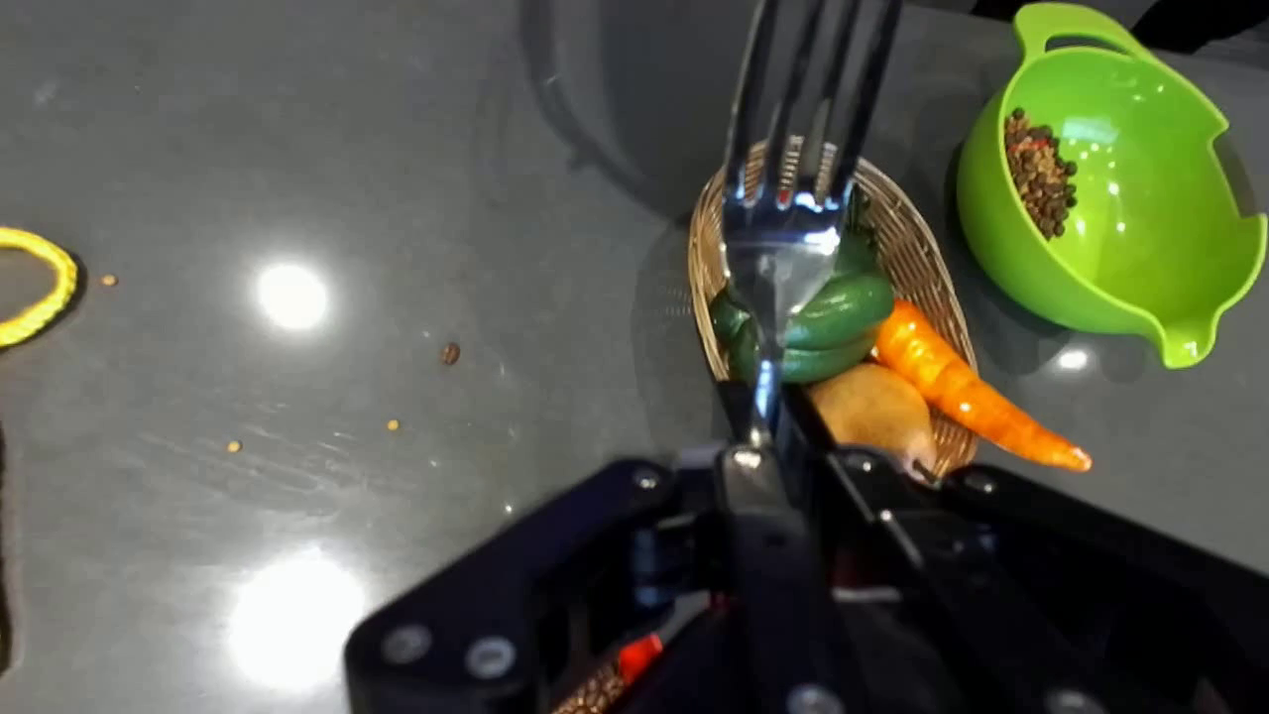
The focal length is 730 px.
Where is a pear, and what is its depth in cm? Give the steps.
Location: (876, 413)
Opposite edges: (809, 387), (934, 430)
Size in the image = √((934 − 809)² + (430 − 387)²) = 132 px
Actual size ≈ 7.2 cm
Distance = focal length × actual size / size in the image = 730 × 7.2 / 132 = 39.8 cm
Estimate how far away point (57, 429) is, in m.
0.359
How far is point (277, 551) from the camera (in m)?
0.366
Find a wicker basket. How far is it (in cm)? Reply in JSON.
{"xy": [927, 237], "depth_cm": 43.5}
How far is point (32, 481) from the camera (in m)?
0.351
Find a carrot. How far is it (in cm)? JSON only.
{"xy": [982, 398], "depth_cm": 38.5}
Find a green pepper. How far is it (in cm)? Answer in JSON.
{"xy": [843, 321], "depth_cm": 37.6}
